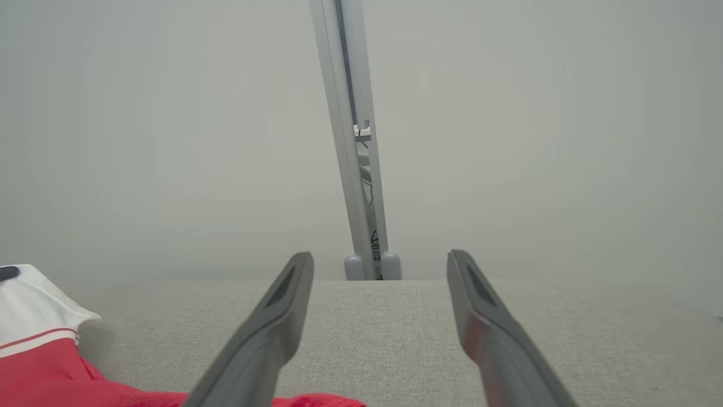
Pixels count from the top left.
Is the point at <406, 187> in excess of 100 centimetres from the lens?
[1] Yes
[2] No
2

Tell me how far it is between the point at <511, 236> and the point at <406, 187>.
[1] 22 centimetres
[2] 9 centimetres
[3] 36 centimetres
[4] 14 centimetres
1

Work out how far the point at <368, 381> is from the camera's viewpoint.
[1] 3 centimetres
[2] 7 centimetres
[3] 25 centimetres
[4] 13 centimetres
3

camera to the point at <241, 255> distance pls
[1] 49 centimetres
[2] 33 centimetres
[3] 74 centimetres
[4] 112 centimetres
3

Is it the point at <120, 299> or the point at <511, 236> that's farther from the camera?
[1] the point at <120, 299>
[2] the point at <511, 236>
2

Depth to the point at <561, 254>, please.
[1] 32 centimetres
[2] 9 centimetres
[3] 62 centimetres
[4] 17 centimetres
3

